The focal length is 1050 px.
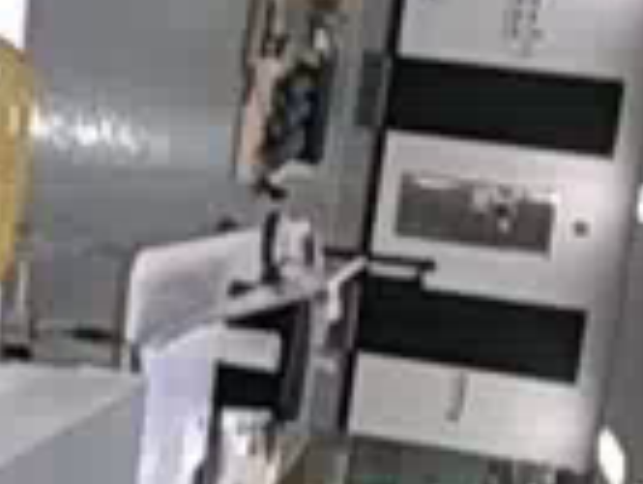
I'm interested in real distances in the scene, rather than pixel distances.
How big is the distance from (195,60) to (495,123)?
6999mm

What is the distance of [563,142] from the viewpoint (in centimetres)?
1068.5

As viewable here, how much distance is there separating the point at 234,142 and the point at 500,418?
6720 mm

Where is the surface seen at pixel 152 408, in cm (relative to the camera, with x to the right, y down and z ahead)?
(-21.0, 20.8, 128.4)

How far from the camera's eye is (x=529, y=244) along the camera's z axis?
1072.8 centimetres

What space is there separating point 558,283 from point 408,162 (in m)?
1.969

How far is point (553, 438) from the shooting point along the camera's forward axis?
1065.1 cm

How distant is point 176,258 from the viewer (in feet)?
4.391

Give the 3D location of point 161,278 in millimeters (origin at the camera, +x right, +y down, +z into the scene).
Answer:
(-198, 46, 1296)

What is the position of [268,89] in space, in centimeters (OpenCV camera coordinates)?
(-24.9, -70.1, 492.0)

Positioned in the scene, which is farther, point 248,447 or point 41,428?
point 248,447

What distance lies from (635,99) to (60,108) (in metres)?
8.523

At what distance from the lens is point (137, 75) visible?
3612mm

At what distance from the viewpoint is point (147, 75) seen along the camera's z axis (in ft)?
12.170

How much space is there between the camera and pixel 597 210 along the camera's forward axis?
418.65 inches

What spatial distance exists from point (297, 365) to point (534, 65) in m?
9.570

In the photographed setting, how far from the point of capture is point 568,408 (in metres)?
10.647

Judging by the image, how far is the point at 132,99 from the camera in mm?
3610

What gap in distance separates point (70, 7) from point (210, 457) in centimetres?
183.1
